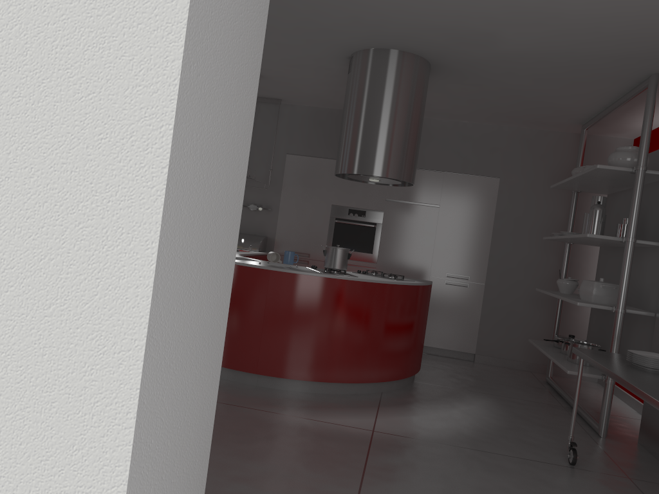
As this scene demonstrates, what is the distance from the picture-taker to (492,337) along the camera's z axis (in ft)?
20.4

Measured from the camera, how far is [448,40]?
3.91 metres

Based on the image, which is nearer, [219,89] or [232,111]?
[219,89]

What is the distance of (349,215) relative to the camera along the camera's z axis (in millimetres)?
6459

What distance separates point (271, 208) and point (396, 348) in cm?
273

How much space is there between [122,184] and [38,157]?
0.11 meters

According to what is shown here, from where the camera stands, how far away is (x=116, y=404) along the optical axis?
0.68 metres

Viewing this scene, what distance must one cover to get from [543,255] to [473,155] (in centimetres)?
131

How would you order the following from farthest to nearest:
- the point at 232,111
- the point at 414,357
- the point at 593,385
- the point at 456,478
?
1. the point at 593,385
2. the point at 414,357
3. the point at 456,478
4. the point at 232,111

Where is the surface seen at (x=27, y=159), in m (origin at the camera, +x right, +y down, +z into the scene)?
(-0.37, -0.11, 0.69)

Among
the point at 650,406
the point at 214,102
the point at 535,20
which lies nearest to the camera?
the point at 214,102

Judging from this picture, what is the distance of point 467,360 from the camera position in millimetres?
6300

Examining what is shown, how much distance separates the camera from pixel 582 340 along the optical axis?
17.3 ft

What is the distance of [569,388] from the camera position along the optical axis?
5.55m

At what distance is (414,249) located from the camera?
635 centimetres

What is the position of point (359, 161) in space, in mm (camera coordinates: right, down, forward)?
(225, -646, 4294)

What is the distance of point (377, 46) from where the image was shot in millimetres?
4232

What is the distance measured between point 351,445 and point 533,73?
305 centimetres

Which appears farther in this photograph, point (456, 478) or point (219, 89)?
point (456, 478)

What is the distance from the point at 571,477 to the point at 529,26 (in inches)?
105

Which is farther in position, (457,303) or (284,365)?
(457,303)

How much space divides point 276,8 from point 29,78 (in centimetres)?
336

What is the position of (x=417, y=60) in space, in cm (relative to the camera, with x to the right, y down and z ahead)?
(66, -140, 430)
